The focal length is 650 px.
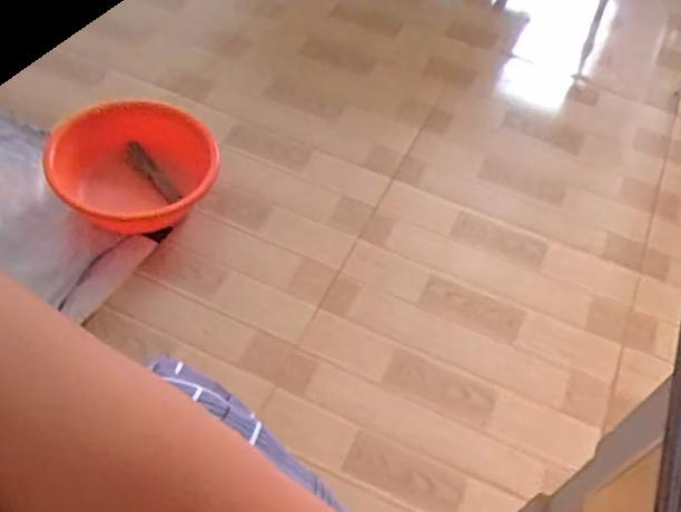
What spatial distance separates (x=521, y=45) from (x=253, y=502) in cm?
263.3

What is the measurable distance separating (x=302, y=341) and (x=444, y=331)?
296 millimetres

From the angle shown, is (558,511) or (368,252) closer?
(558,511)

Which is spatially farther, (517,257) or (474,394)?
(517,257)

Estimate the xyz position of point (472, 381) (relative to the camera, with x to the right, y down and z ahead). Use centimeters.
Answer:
(26.2, 24.8, 127.9)

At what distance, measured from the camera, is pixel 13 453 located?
0.253 m

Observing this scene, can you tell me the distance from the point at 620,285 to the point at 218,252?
2.946 ft

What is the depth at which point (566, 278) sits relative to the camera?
4.741 feet

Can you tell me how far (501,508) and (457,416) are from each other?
18.0 centimetres

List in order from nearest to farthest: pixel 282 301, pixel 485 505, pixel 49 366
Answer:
pixel 49 366 < pixel 485 505 < pixel 282 301

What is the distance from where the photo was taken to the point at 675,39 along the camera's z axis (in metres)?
2.321

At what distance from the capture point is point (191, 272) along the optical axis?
1.426 meters

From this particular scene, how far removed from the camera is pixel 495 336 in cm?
135.2

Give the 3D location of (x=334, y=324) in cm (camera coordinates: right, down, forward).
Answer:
(-1.3, 14.5, 136.4)

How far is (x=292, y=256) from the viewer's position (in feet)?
4.789

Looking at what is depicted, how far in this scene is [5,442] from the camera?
25.2 cm

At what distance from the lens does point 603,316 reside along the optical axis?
139.4cm

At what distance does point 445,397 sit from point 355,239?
17.93 inches

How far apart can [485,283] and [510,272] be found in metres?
0.073

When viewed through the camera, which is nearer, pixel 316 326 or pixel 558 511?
pixel 558 511

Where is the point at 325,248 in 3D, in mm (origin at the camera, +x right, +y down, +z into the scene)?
(-36, -17, 1536)

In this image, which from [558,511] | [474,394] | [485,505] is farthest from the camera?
[474,394]

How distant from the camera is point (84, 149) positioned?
60.19 inches
